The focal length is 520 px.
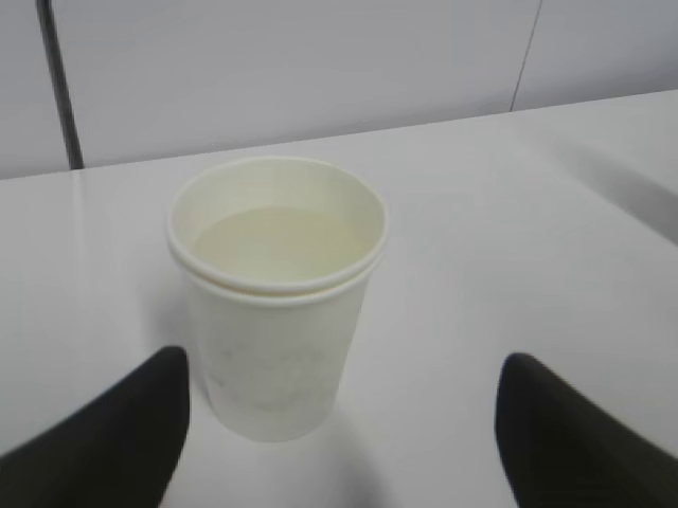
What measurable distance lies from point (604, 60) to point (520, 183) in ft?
0.827

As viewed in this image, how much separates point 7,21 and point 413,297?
0.864ft

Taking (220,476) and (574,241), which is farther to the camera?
(574,241)

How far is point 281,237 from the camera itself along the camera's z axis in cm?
20.7

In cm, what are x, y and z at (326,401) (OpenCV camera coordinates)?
(-0.5, 6.1, 19.3)

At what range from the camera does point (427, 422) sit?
8.09 inches

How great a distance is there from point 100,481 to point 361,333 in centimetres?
17.4

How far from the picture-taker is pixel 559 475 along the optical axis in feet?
0.277

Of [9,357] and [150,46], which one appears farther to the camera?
[150,46]

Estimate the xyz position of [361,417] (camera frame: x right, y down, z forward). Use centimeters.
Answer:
(0.9, 7.1, 20.5)

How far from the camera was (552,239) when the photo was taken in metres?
0.324

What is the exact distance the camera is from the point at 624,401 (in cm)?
22.4

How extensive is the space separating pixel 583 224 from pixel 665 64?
37.3 centimetres

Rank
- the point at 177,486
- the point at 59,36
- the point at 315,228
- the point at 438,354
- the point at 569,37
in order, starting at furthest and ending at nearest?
the point at 569,37
the point at 59,36
the point at 438,354
the point at 315,228
the point at 177,486

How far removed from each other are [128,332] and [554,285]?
218mm

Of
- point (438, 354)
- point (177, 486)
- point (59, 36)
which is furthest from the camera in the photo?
point (59, 36)

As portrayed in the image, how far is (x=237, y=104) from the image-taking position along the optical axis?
0.375m

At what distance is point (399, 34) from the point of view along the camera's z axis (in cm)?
40.7

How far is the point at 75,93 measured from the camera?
320 millimetres

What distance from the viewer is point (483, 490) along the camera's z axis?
7.26 inches

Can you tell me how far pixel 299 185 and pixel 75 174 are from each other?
0.671 ft

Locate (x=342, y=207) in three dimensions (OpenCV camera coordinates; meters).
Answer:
(0.001, -0.011, 0.198)

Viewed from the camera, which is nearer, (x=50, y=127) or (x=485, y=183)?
(x=50, y=127)
